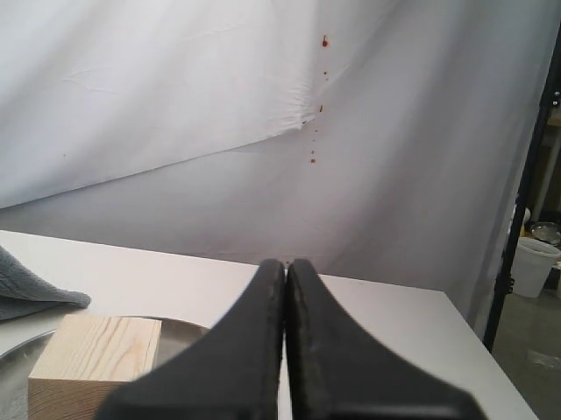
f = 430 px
<question>From this vantage point, how far off is the point at x=152, y=27? No need to be exact.</question>
<answer>87 cm.</answer>
<question>In this picture, how far from the camera is the point at x=268, y=271? No need to be exact.</question>
<answer>About 11 cm from the camera.</answer>
<question>Is distance camera to the point at x=379, y=315 smaller than 100 cm? (Y/N)</question>
<answer>Y</answer>
<question>Please give distance of the point at x=268, y=271 from the point at x=236, y=253. No need to be exact.</question>
<answer>Close to 91 cm.</answer>
<question>Taking depth into account, what's the distance between the point at x=152, y=27 and the point at x=467, y=107? No need to be exact.</question>
<answer>They're about 68 cm apart.</answer>
